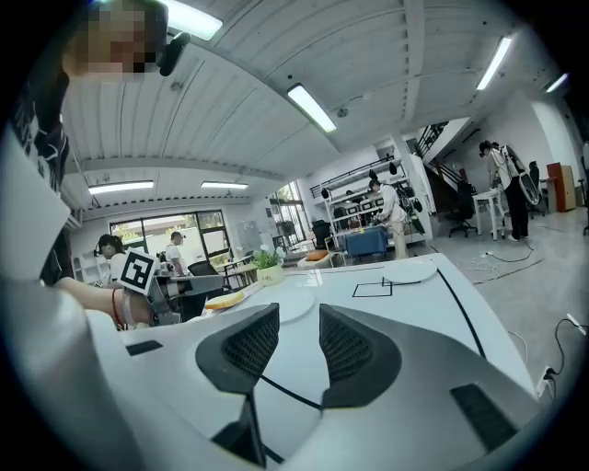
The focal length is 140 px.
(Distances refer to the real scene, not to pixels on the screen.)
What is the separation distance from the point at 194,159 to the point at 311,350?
3.227m

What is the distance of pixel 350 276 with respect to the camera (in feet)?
1.467

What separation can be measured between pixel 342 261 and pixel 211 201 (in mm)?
4308

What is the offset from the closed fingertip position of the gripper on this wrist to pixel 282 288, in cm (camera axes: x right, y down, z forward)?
(-5.4, 15.0, 42.0)

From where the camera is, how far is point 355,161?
6428 mm

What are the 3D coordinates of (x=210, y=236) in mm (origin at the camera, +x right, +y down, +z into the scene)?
(-2892, -6, 4155)

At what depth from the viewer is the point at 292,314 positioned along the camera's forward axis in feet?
1.054

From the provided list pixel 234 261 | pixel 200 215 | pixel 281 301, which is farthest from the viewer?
pixel 200 215

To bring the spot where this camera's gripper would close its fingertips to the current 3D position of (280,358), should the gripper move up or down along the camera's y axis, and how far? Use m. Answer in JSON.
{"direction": "down", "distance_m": 0.156}

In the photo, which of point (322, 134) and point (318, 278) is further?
point (322, 134)

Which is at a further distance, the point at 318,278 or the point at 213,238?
the point at 213,238

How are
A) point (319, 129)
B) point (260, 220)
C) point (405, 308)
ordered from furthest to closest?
point (260, 220), point (319, 129), point (405, 308)

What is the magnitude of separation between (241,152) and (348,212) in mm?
2702

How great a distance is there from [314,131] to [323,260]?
2582mm

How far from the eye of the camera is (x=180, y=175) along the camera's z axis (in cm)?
228.8

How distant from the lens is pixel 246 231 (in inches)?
177.72

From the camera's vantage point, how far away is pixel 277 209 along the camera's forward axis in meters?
5.173

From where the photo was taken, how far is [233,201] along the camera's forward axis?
4492 millimetres

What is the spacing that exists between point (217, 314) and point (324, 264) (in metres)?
2.617

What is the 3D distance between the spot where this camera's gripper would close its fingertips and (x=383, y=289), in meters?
0.305

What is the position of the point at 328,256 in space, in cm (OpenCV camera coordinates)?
(67.5, 42.3, 298.9)

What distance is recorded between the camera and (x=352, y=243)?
224.8cm

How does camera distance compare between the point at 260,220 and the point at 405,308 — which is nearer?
the point at 405,308

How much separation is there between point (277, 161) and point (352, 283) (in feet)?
11.798

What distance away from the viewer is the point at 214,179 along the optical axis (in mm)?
2976

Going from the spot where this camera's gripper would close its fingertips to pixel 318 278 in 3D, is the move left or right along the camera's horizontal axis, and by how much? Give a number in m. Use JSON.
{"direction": "right", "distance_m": 0.090}

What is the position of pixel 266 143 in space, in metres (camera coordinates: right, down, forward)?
(-0.623, -1.875, 2.443)
